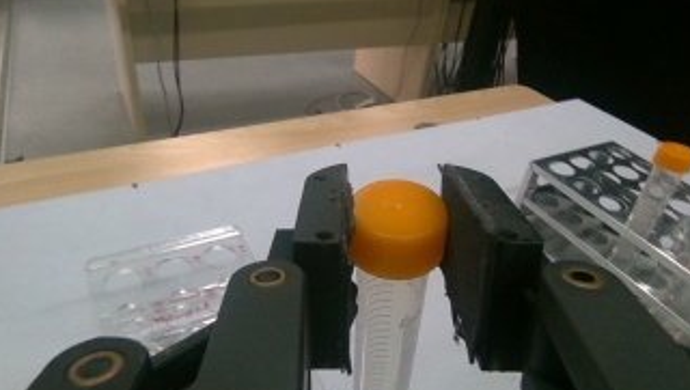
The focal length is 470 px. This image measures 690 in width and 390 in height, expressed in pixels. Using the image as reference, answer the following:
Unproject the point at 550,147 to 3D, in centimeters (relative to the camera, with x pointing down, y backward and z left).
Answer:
(-5.5, -53.7, -23.7)

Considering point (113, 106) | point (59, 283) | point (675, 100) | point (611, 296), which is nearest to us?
point (611, 296)

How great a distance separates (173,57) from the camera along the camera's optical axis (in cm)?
149.4

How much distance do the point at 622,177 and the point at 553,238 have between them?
0.07 metres

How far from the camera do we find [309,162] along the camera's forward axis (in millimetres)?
456

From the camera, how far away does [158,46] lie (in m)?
1.46

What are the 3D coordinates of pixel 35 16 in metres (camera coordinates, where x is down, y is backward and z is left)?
(-1.059, -2.763, 1.831)

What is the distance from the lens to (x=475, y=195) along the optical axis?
0.300 feet

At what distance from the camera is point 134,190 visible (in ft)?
1.29

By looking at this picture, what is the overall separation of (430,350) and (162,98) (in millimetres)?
1698

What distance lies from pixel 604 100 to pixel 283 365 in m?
1.45

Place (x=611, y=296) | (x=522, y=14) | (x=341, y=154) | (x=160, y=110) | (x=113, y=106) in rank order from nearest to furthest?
(x=611, y=296)
(x=341, y=154)
(x=522, y=14)
(x=160, y=110)
(x=113, y=106)

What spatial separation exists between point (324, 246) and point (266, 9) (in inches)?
62.68

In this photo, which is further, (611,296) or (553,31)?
(553,31)

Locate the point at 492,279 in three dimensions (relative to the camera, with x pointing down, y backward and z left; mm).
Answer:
(14, -77, -24)

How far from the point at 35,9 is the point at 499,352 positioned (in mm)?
3567

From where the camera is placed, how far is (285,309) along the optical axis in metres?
0.07

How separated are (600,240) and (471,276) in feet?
0.98

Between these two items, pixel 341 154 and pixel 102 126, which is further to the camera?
pixel 102 126

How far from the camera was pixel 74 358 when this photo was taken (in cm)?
5.9

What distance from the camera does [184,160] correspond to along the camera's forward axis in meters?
0.47

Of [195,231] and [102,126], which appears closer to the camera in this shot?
[195,231]

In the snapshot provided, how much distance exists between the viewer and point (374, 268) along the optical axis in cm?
9.7
